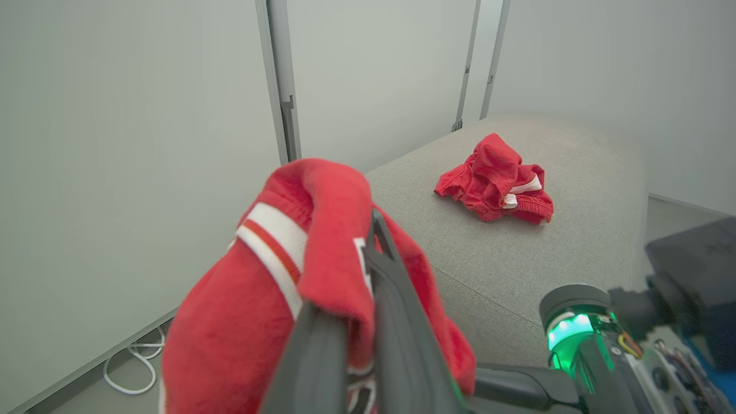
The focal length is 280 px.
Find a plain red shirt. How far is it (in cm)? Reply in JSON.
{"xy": [494, 181], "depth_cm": 44.8}
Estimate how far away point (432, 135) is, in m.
1.430
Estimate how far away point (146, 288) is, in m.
0.601
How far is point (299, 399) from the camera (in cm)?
4.7
